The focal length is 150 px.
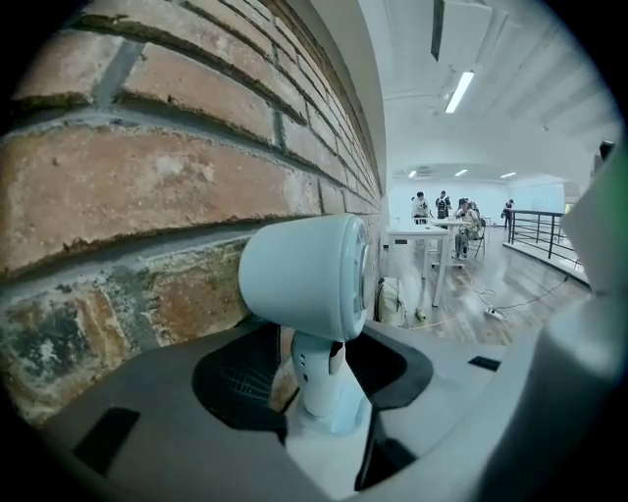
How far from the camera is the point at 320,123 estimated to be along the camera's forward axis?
18.6 centimetres

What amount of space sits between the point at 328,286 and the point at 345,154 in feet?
1.208

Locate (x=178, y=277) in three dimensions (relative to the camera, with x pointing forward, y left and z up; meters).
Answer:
(0.050, 0.058, -0.012)

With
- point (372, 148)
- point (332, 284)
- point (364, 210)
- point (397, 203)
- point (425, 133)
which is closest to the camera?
point (332, 284)

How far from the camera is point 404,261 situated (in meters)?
2.456

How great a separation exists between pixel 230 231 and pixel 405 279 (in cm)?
220.9

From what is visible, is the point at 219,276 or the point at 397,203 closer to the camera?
the point at 219,276

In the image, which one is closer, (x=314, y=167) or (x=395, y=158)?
(x=314, y=167)

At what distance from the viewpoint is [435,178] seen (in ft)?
10.070

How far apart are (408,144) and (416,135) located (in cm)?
27.8

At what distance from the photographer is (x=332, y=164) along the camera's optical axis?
224 mm

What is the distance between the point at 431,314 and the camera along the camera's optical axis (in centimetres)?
110.4

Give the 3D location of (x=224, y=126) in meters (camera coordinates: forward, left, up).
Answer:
(0.064, 0.052, 0.072)

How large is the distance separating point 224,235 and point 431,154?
4.471 m

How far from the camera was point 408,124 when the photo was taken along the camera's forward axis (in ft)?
7.458

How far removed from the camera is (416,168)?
312.5cm

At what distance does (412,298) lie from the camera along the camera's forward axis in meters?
1.398
